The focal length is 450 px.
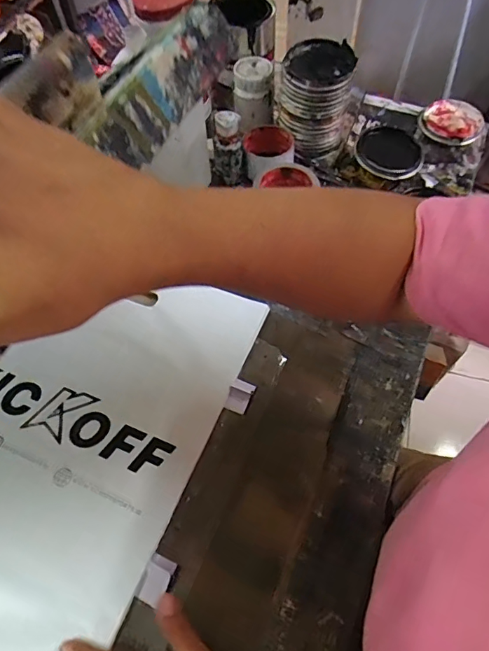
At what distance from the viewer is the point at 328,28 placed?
0.665 m

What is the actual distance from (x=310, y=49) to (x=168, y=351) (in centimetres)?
47.8

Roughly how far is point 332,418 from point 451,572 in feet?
0.859

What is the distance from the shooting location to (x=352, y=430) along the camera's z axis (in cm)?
53.1

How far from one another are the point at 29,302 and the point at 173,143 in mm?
479

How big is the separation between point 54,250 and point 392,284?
228 millimetres

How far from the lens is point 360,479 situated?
1.649ft

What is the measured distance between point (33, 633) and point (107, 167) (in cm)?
45.2

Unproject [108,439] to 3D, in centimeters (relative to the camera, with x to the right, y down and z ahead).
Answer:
(-15.8, 13.3, 52.5)

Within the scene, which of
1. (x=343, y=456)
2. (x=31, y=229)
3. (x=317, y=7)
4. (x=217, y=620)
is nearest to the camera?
(x=31, y=229)

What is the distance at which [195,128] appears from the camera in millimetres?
622

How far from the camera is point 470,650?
250mm

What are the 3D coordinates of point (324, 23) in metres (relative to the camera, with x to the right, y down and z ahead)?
(0.117, -0.446, 0.664)

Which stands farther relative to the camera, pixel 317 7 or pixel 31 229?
pixel 317 7

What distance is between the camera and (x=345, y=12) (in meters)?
0.645

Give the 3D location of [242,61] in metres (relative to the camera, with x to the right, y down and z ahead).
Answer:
(-0.003, -0.416, 0.710)

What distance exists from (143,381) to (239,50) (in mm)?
533

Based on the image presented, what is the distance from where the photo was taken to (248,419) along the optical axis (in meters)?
0.540

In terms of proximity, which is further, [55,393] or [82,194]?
[55,393]

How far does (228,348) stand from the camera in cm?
57.5

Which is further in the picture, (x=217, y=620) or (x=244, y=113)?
(x=244, y=113)

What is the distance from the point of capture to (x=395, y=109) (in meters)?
0.826

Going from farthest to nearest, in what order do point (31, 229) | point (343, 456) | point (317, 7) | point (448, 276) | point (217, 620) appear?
1. point (317, 7)
2. point (343, 456)
3. point (217, 620)
4. point (448, 276)
5. point (31, 229)
